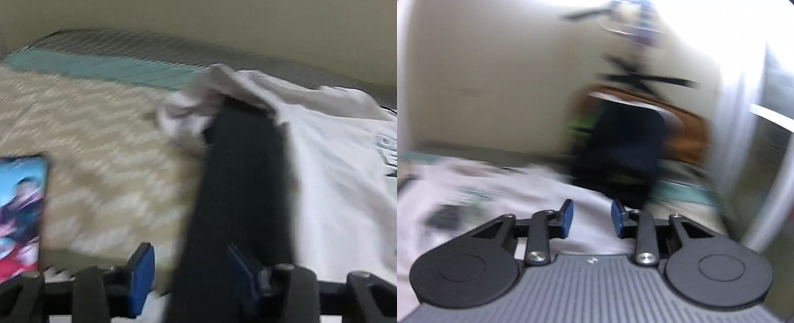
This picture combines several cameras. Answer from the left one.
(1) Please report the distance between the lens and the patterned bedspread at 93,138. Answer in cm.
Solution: 30.1 centimeters
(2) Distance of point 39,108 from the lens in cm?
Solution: 32.9 centimeters
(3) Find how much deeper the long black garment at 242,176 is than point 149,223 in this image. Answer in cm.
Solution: 4.5 centimeters
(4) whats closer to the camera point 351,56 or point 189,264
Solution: point 189,264
